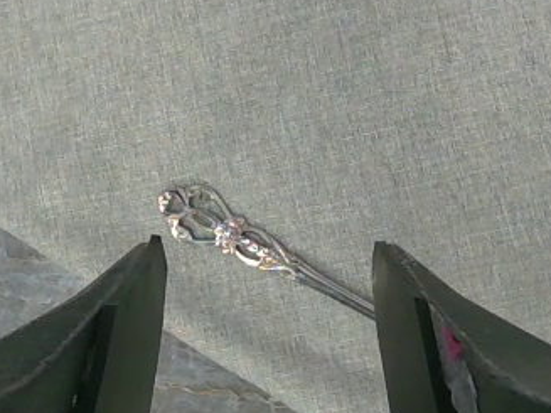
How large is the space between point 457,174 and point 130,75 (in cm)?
14.6

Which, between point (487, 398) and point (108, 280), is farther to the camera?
point (108, 280)

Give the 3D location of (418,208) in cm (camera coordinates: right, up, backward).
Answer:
(5.9, 0.0, -27.3)

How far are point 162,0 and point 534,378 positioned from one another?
0.247 meters

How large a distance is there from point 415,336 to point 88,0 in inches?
9.39

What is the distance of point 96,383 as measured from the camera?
3.68 inches

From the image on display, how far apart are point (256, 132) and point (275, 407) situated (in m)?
0.118

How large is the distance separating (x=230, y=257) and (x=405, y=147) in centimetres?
8.7

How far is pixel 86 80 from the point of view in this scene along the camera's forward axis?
0.290 metres

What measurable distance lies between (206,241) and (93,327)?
0.187m

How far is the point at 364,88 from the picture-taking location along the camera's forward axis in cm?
27.3

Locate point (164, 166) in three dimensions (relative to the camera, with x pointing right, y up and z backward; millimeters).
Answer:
(-48, 18, -287)

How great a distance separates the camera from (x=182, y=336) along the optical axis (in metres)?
0.287

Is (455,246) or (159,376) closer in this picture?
(455,246)

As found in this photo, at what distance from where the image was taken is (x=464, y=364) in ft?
0.273

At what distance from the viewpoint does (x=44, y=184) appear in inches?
11.64

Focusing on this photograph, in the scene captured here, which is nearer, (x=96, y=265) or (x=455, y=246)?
(x=455, y=246)

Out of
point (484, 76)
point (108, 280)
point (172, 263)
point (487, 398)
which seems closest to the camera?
point (487, 398)

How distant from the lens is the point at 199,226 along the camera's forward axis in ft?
0.937

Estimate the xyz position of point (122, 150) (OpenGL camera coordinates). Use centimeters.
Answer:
(-6.7, 2.5, -29.0)

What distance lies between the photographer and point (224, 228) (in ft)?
0.932

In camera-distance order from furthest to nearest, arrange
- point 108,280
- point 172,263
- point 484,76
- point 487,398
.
point 172,263 > point 484,76 > point 108,280 > point 487,398

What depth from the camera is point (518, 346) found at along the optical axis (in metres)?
0.089
